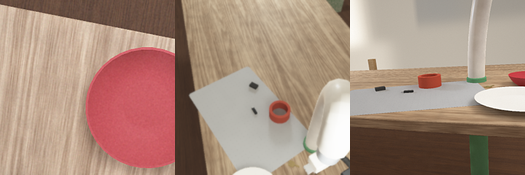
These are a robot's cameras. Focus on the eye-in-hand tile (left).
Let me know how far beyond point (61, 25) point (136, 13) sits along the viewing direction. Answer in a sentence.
Along the optical axis, point (136, 13) is offset behind point (61, 25) by 57.3 cm.

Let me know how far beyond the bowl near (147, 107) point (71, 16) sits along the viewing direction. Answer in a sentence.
Along the optical axis, point (71, 16) is offset behind the bowl near (147, 107) by 63.4 cm.

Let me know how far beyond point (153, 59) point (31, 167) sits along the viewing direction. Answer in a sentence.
Along the optical axis, point (31, 167) is offset behind point (153, 59) by 8.3 cm.

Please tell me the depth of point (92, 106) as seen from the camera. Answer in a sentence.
Measured from the camera, point (92, 106) is 42.2 cm away.

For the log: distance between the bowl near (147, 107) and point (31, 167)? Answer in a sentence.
Taking depth into account, the bowl near (147, 107) and point (31, 167) are 21.1 cm apart.

